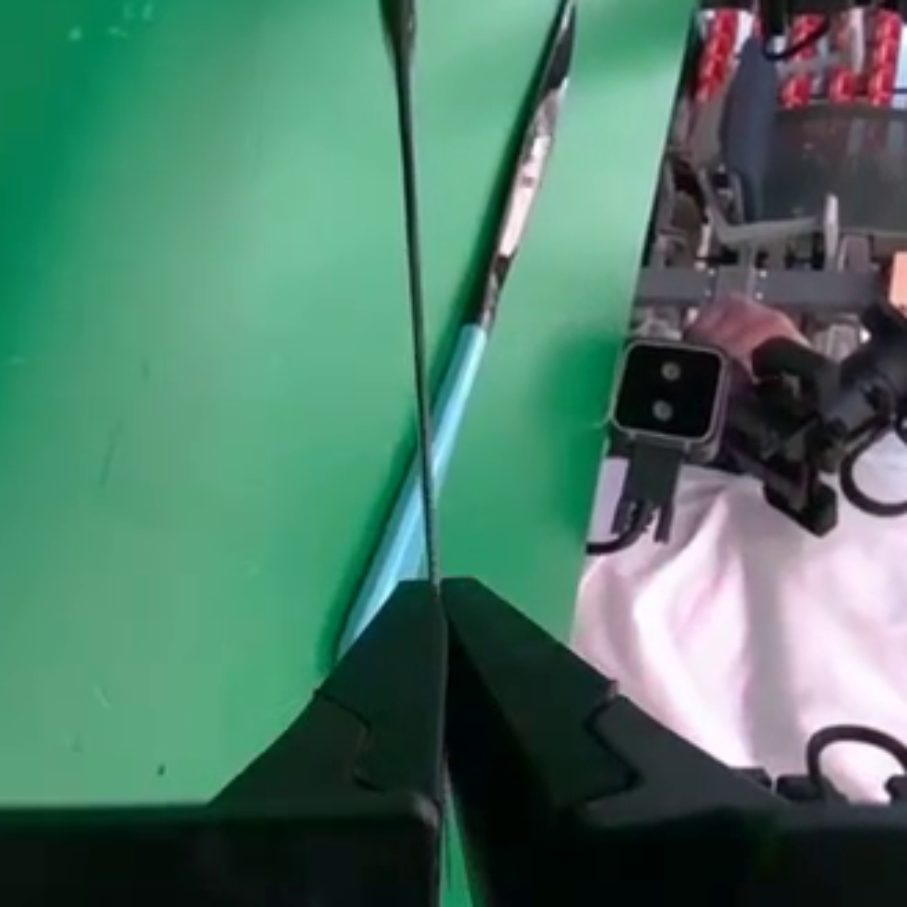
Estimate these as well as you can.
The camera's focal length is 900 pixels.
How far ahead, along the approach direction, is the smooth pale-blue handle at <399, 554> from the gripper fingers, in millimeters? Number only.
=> 105
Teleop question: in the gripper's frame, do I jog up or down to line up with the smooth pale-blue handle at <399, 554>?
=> down
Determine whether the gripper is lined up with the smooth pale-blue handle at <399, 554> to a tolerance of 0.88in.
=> No
